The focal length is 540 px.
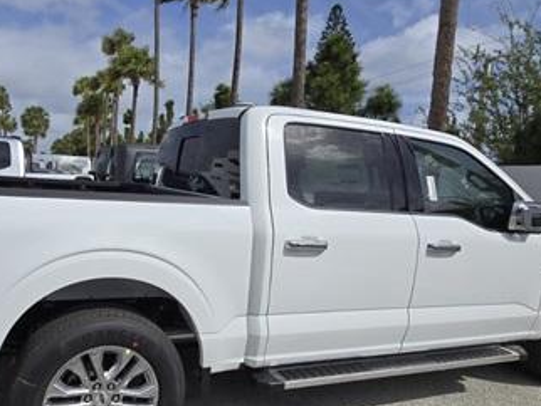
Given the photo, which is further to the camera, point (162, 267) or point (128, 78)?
point (128, 78)

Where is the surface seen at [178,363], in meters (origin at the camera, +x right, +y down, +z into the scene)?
(-0.48, 0.82, 2.72)

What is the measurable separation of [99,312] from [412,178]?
214cm

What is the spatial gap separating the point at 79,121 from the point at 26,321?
74498 millimetres

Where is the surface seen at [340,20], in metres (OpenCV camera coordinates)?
(4.00, -11.21, 35.39)

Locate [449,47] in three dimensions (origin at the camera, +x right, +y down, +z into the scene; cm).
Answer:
(223, -200, 765)

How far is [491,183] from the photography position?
13.4 feet

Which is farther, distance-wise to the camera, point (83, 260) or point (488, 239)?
point (488, 239)

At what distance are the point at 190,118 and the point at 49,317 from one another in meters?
1.74

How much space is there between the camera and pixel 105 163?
40.1ft

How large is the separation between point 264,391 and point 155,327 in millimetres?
1452

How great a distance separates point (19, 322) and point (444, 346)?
2.69 meters

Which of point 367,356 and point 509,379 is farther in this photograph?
point 509,379

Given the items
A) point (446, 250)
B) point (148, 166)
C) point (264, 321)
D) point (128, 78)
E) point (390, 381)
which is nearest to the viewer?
point (264, 321)

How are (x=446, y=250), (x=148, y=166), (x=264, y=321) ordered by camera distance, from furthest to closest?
(x=148, y=166) > (x=446, y=250) > (x=264, y=321)

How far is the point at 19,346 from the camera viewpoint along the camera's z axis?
262cm

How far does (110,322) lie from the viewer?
2.54 m

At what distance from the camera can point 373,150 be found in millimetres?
3579

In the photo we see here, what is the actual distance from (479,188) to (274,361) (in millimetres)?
1951

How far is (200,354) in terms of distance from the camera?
9.44ft

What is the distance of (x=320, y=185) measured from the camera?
3263 millimetres

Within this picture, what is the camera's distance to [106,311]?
8.53 ft

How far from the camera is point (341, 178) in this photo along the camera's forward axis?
339cm
